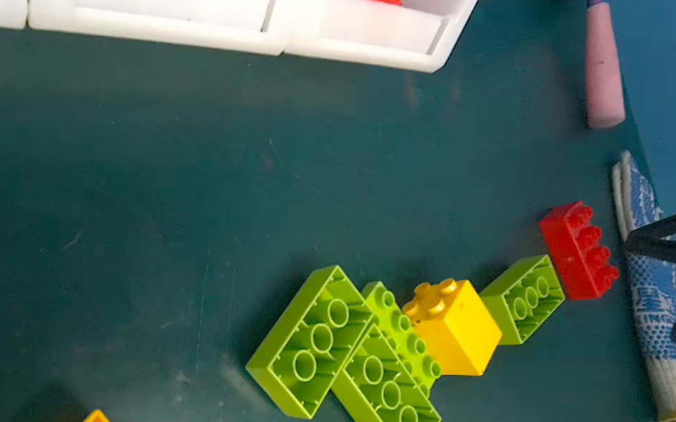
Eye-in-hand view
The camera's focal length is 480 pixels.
Input: Say the depth of point (3,386). I need it in cm.
Output: around 14.7 centimeters
Input: Say the depth of point (197,345). I need it in cm.
Output: around 20.3 centimeters
Input: Say the depth of point (444,223). I need it in cm.
Output: around 34.2 centimeters
Input: Say the depth of point (195,279). I need it in cm.
Output: around 21.0 centimeters
Input: Say the depth of point (585,306). I need it in cm.
Output: around 43.5 centimeters
Input: Say the depth of point (519,62). I need it in cm.
Output: around 45.6 centimeters
Input: Camera-to-point (454,289) range (cm)?
Output: around 28.8 centimeters
